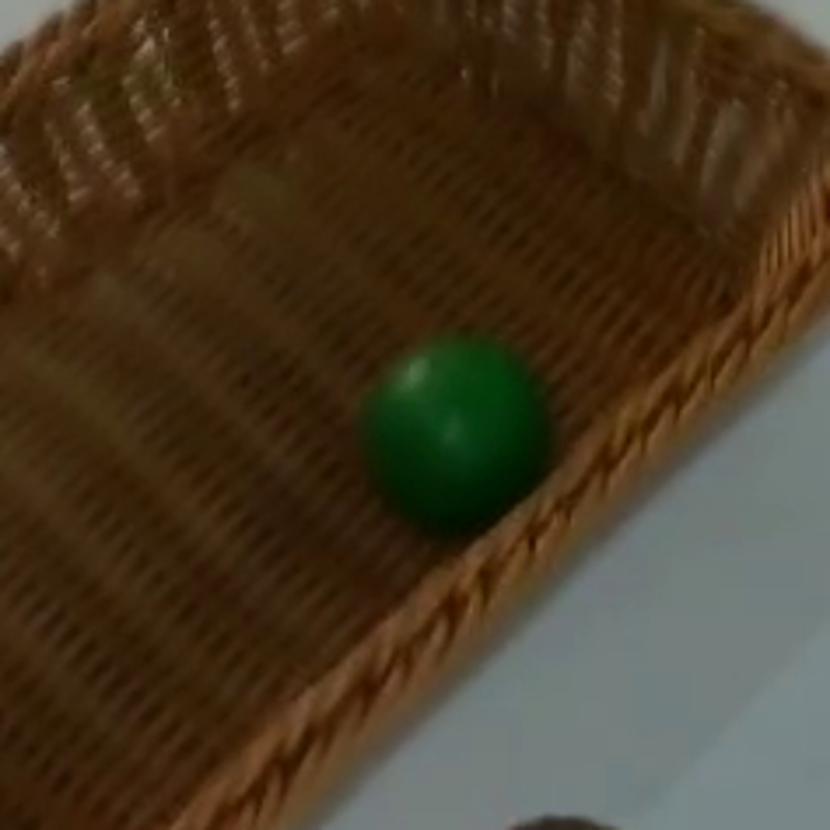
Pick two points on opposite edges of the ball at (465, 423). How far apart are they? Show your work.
Real size ≈ 4.4 cm
Edges: (389, 500), (523, 366)
Size in the image = √((523 - 389)² + (500 - 366)²) = 190 px
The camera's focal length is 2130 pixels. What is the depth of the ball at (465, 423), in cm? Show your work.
Depth = focal length · real size / size in the image = 2130 · 4.4 / 190 = 49.3 cm
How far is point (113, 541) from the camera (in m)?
0.512
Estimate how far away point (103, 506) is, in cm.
51.7
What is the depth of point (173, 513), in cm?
51.6
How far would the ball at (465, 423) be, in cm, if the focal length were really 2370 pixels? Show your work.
Depth = focal length · real size / size in the image = 2370 · 4.4 / 190 = 54.9 cm
